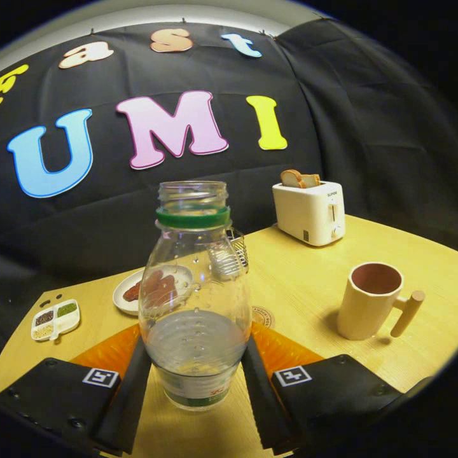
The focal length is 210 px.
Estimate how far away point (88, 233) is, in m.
0.60
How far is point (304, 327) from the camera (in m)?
0.26
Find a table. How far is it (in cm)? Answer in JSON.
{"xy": [315, 280], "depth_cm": 36.7}
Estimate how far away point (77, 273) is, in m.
0.61
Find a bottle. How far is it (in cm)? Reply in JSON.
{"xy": [194, 298], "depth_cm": 9.1}
